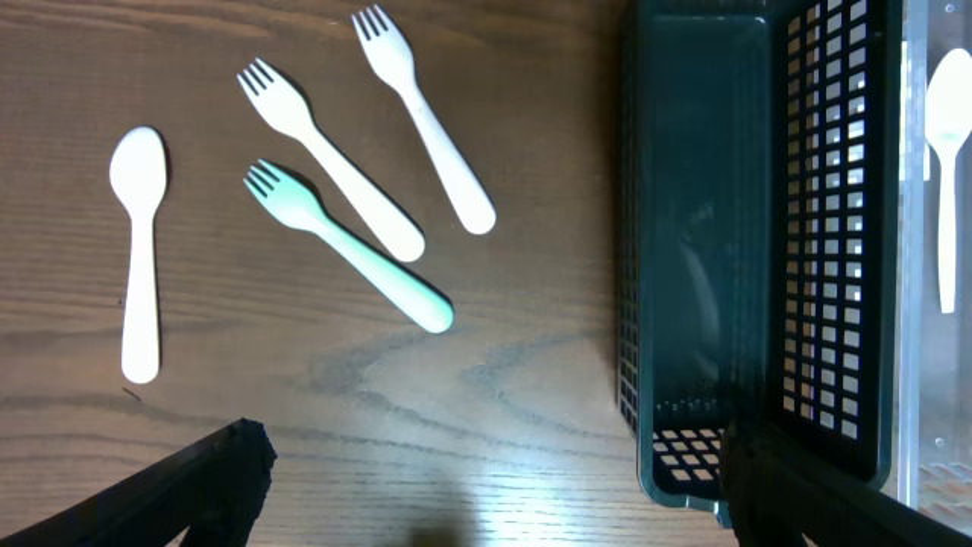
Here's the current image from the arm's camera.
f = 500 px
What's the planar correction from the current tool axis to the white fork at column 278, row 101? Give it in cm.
left by 13.1 / up by 3.5
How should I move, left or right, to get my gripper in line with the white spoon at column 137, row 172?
left
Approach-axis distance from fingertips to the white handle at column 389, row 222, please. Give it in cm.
22.3
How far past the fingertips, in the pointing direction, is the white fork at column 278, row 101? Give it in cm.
24.9
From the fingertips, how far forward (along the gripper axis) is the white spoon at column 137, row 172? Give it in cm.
23.0
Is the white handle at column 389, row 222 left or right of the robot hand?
left
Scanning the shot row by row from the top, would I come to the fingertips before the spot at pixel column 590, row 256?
no
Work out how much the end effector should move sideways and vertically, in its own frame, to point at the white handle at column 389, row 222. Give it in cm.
left by 6.3 / down by 3.6
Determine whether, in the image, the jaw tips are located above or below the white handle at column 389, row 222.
below
